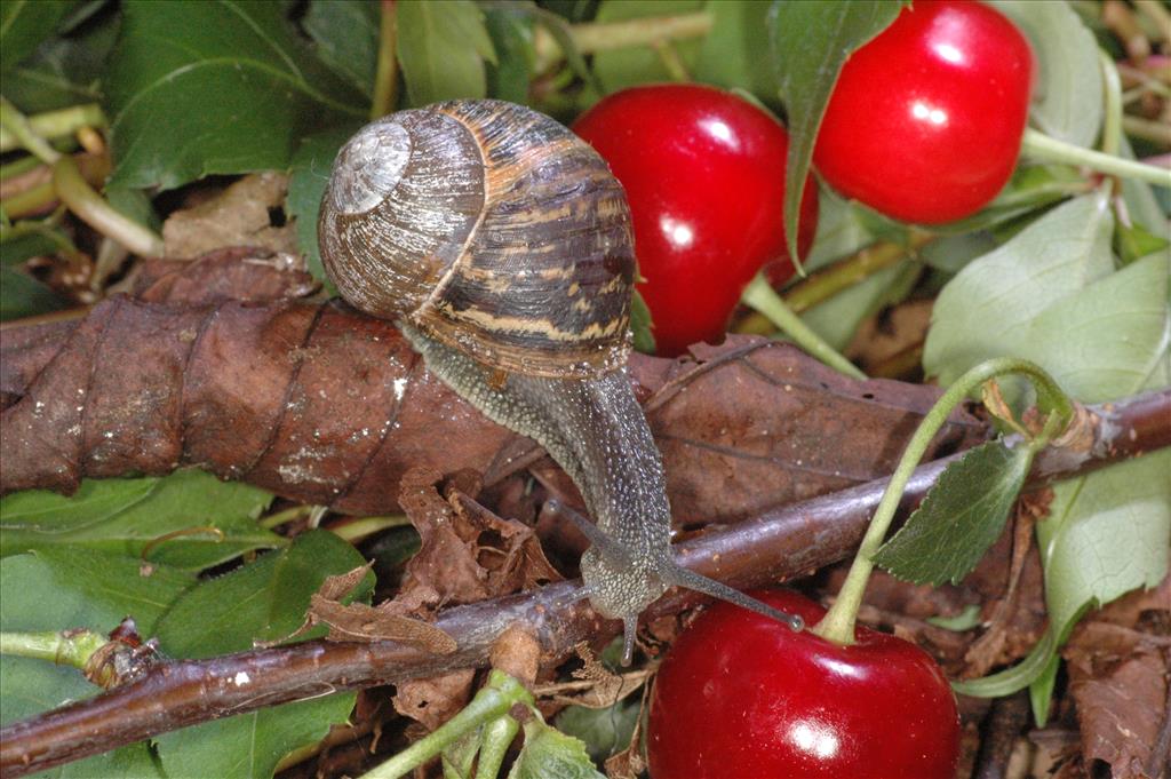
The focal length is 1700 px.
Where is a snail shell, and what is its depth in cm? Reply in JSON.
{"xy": [486, 237], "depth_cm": 13.6}
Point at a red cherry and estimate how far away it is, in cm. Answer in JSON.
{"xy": [696, 199], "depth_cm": 14.9}
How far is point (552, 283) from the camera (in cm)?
13.6
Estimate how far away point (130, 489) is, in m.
0.143
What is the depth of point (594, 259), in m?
0.136
